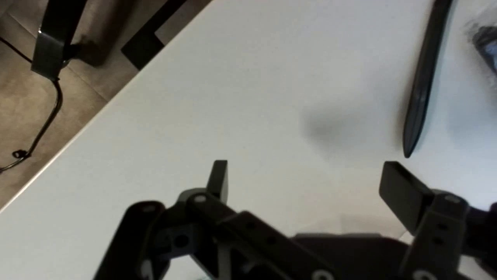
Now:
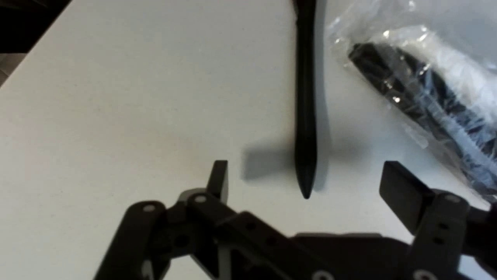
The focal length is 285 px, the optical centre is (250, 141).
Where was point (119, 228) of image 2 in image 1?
on the gripper
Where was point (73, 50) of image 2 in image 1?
[235, 17]
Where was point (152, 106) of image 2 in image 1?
[290, 71]
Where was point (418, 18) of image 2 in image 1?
out of view
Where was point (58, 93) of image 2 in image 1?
[214, 55]
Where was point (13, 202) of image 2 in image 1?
[156, 148]
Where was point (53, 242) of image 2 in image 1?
[182, 183]
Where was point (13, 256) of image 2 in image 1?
[146, 193]
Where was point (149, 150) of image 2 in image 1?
[279, 109]
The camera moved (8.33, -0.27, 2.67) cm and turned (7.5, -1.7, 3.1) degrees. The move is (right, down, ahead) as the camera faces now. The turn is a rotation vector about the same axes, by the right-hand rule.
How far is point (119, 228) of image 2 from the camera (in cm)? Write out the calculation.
Same point in image 1: it moves with the camera, so can't triangulate
Depth ≈ 9.7 cm
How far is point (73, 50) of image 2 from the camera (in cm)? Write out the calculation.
Same point in image 1: (235, 17)
Lens distortion: small
With the camera's turn undone = (235, 17) rotated by (-7.5, 1.7, -3.1) degrees = (239, 60)
Parallax in x = 239 - 73 = 166 px
Pixels from centre = 239 - 250 = -11 px
Depth = (focal length * move right - pixels from centre * move ahead) / parallax = (285 * 8.33 - (-11) * 2.67) / 166 = (2374.05 - (-29.37)) / 166 = 2403.42 / 166 = 14.5 cm
